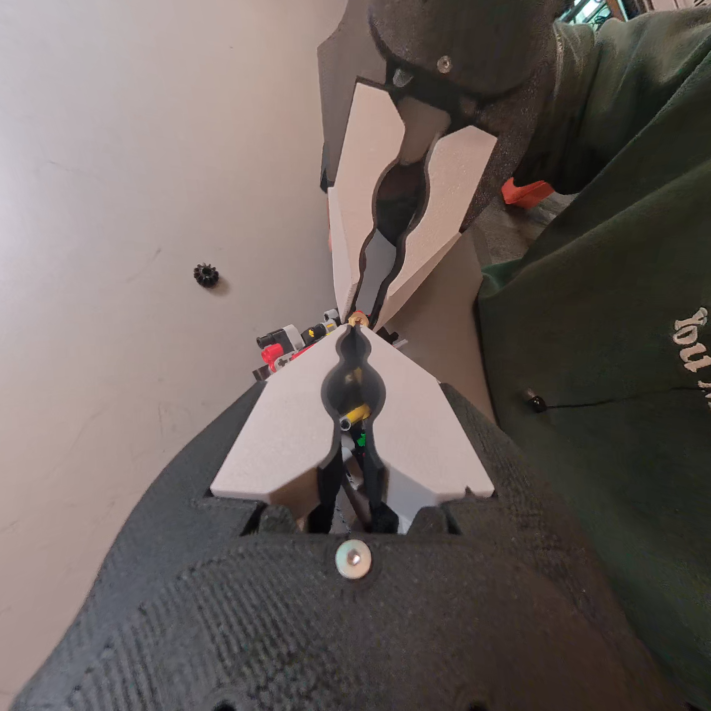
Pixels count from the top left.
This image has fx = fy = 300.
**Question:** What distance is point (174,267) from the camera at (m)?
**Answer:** 0.173 meters

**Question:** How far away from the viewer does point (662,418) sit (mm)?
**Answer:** 196 millimeters

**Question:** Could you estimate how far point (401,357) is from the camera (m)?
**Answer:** 0.108 meters

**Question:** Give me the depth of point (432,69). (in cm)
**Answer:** 11.9 centimeters

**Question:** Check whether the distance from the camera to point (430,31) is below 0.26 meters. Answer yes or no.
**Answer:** yes

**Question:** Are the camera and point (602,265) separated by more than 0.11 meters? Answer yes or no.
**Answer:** yes

